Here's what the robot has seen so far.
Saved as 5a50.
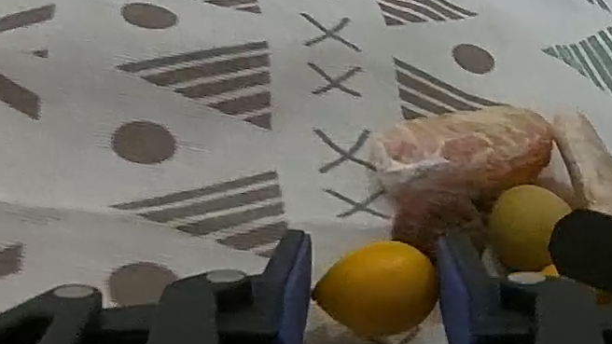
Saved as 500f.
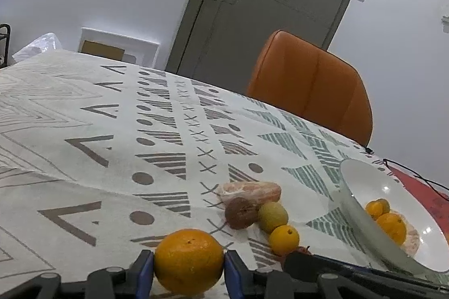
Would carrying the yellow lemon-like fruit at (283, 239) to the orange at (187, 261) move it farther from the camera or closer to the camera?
closer
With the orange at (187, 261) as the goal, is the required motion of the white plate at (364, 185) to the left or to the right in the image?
left
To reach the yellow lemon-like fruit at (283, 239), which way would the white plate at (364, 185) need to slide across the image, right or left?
left
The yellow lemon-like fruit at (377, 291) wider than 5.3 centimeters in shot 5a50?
no
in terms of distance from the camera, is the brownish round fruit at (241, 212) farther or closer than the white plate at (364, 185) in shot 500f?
closer
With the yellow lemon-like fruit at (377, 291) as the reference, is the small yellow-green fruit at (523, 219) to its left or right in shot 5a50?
right
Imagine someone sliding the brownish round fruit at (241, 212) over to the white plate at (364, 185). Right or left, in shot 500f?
right
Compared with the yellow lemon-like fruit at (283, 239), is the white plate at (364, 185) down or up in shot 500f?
up
